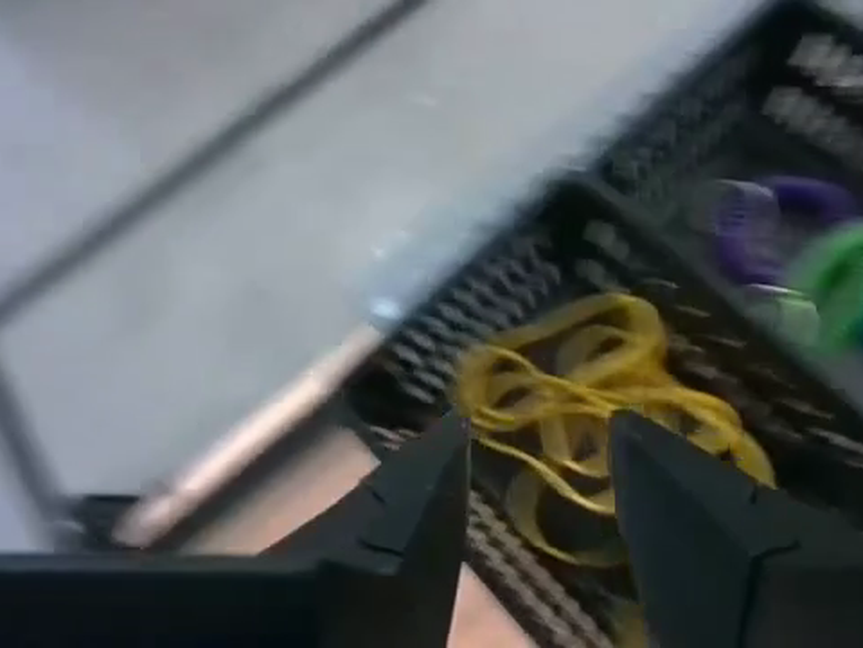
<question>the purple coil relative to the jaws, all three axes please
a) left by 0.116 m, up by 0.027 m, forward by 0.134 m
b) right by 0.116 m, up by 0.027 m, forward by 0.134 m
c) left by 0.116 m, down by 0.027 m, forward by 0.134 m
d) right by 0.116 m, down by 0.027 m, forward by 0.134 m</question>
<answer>b</answer>
